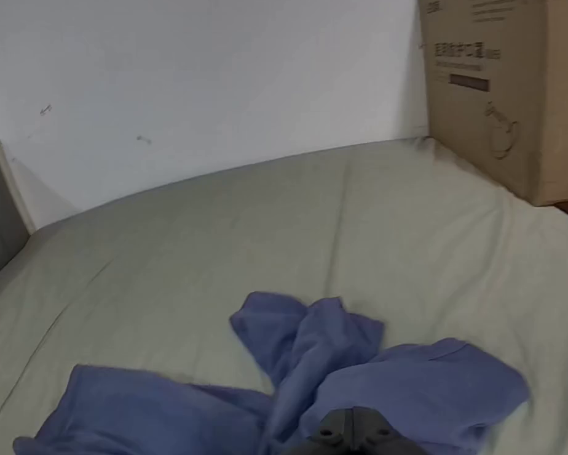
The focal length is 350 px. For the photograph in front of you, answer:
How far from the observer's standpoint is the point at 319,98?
1.044 metres

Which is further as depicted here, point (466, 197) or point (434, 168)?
point (434, 168)

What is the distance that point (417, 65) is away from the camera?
3.247 ft

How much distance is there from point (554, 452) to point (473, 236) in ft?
1.207

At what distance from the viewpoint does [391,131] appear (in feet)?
3.570

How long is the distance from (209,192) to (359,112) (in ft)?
1.721

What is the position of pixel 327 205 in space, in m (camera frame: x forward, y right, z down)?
(0.692, 0.087, -0.043)

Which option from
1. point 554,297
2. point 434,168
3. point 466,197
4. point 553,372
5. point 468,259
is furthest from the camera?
point 434,168

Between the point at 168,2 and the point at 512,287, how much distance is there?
1.127 m

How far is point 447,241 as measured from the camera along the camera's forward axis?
49.5cm

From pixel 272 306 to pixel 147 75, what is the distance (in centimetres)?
90.6

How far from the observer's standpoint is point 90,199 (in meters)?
1.161

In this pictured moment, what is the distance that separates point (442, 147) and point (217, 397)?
913 mm

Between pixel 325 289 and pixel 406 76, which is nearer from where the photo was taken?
pixel 325 289

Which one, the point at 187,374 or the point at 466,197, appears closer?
the point at 187,374

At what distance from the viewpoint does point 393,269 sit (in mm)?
463

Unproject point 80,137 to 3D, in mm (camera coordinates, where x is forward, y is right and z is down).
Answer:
(1065, -700, -316)

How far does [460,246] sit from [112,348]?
1.748 ft

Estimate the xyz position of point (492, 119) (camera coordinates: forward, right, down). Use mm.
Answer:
(659, 448, -254)

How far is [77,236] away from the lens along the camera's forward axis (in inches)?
36.25

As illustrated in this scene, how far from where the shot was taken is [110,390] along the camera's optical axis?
0.366 meters

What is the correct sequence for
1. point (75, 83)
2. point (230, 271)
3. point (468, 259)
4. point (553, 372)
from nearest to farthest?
1. point (553, 372)
2. point (468, 259)
3. point (230, 271)
4. point (75, 83)

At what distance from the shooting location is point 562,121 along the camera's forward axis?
475 mm
